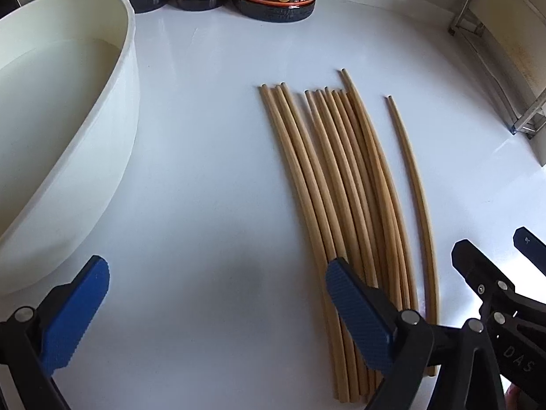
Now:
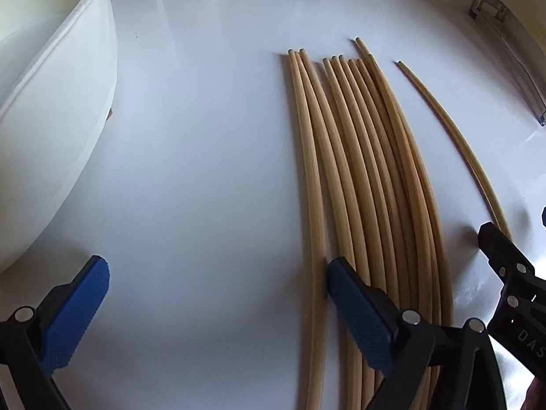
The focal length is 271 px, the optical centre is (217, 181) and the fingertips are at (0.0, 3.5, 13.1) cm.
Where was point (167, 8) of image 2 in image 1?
[170, 34]
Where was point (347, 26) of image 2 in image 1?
[334, 56]
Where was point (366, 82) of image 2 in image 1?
[347, 112]
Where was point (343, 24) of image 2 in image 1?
[331, 55]
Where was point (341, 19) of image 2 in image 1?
[327, 49]
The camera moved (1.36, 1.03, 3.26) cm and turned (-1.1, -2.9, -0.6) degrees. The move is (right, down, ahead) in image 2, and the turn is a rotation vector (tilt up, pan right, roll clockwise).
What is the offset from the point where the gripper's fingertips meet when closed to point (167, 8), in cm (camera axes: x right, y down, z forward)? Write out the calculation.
Match in image 1: (170, 34)
Lens distortion: too large to triangulate
Depth by eye ~ 21.3 cm
Right of the camera ~ -4.7 cm
Down from the camera ~ -16.3 cm
Offset = (right, down, depth) - fingertips = (-4.7, -16.3, 21.3) - (0.0, 3.5, 13.1) = (-4.7, -19.8, 8.2) cm
Would closing now pinch that exact spot? no
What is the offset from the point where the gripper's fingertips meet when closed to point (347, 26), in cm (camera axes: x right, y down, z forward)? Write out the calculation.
Match in image 1: (334, 56)
Lens distortion: too large to triangulate
Depth by eye ~ 18.7 cm
Right of the camera ~ 11.3 cm
Down from the camera ~ -13.5 cm
Offset = (right, down, depth) - fingertips = (11.3, -13.5, 18.7) - (0.0, 3.5, 13.1) = (11.3, -17.0, 5.6) cm
Would closing now pinch that exact spot? no
